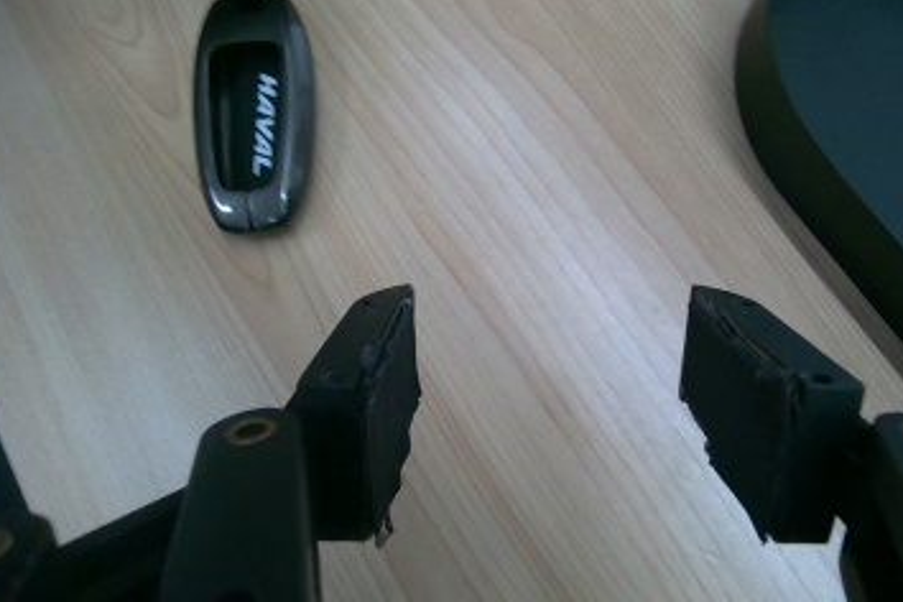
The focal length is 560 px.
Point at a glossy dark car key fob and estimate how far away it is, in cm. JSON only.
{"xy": [256, 72], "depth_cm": 19.3}
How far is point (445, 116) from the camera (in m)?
0.20
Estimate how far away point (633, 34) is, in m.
0.21
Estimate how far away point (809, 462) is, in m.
0.06
